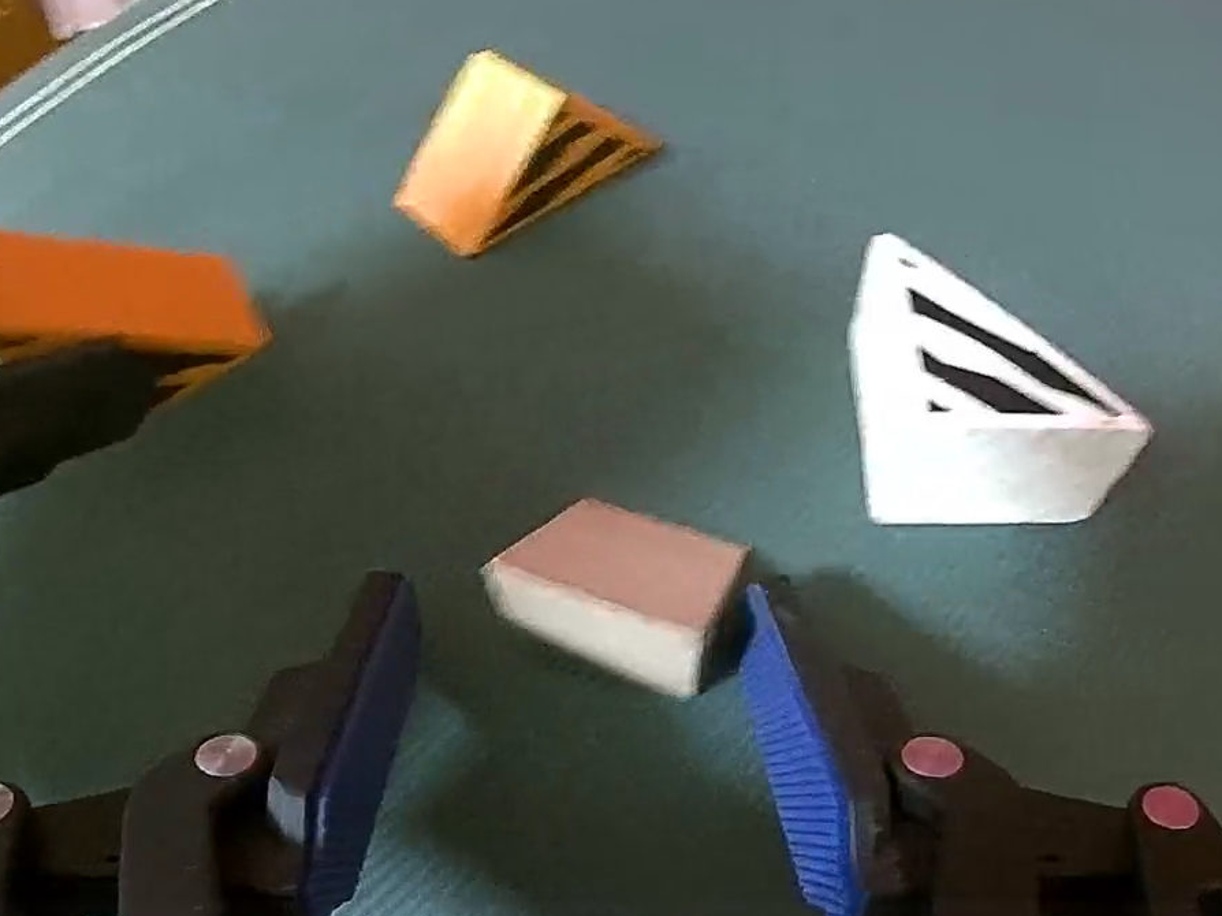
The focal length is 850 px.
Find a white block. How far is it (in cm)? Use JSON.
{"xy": [978, 419], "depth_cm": 11.1}
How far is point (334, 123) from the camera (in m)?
0.22
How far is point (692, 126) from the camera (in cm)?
20.7
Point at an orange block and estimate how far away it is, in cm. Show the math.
Position in the image: (506, 148)
Endpoints: (485, 249), (567, 93)
Size in pixels = √((567 − 485)² + (249 − 93)²) = 176 px
Actual size ≈ 3.8 cm
Distance from the camera = focal length × actual size ÷ size in pixels = 850 × 3.8 ÷ 176 = 18.4 cm
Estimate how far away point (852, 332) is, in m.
0.16
